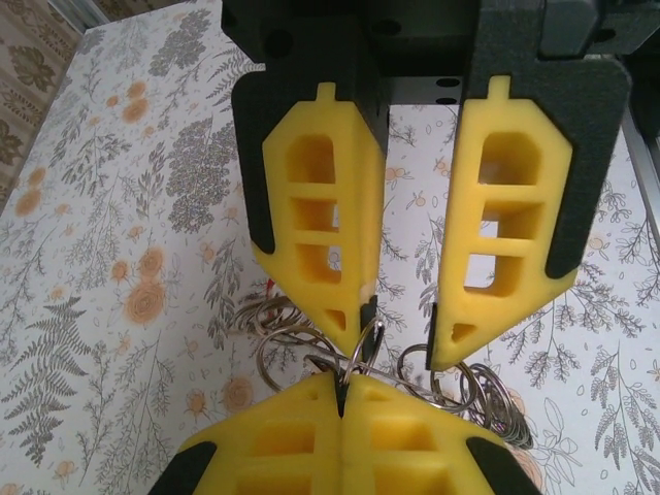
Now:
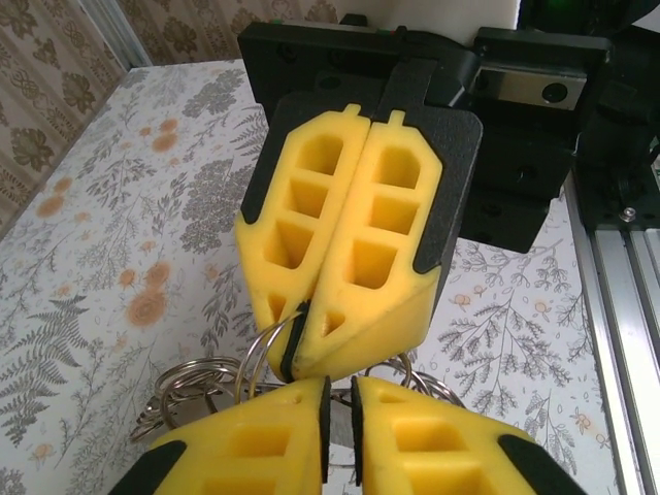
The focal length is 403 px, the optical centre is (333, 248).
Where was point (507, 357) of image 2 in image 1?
[562, 309]
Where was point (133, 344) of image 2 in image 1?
[137, 344]
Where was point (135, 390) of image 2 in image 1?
[147, 394]
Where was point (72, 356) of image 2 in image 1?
[77, 364]
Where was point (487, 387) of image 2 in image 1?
[540, 347]
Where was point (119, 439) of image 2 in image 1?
[139, 449]
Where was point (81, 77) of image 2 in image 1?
[32, 50]
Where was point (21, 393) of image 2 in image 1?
[33, 409]
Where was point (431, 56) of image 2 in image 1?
moved
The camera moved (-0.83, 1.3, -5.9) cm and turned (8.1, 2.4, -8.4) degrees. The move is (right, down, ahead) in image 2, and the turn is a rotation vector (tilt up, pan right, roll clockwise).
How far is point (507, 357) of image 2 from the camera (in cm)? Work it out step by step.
In image 1: (562, 309)
Lens distortion: small
With the camera's turn undone = (562, 309) rotated by (-8.1, -2.4, 8.4) degrees = (533, 399)
Parallax in y = 399 − 357 = 42 px
Pixels from centre = 399 − 248 = 151 px
Depth = (focal length × move down − pixels from centre × move ahead) ÷ parallax = (403 × 1.3 − 151 × (-5.9)) ÷ 42 = (523.9 − (-890.9)) ÷ 42 = 1414.8 ÷ 42 = 33.7 cm
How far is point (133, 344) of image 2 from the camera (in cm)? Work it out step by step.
In image 1: (137, 344)
Lens distortion: small
With the camera's turn undone = (137, 344) rotated by (-8.1, -2.4, 8.4) degrees = (90, 376)
Parallax in x = 90 − 133 = -43 px
Pixels from centre = 90 − 333 = -243 px
Depth = (focal length × move right − pixels from centre × move ahead) ÷ parallax = (403 × (-0.83) − (-243) × (-5.9)) ÷ (-43) = (-334.49 − 1433.7) ÷ (-43) = -1768.19 ÷ (-43) = 41.1 cm
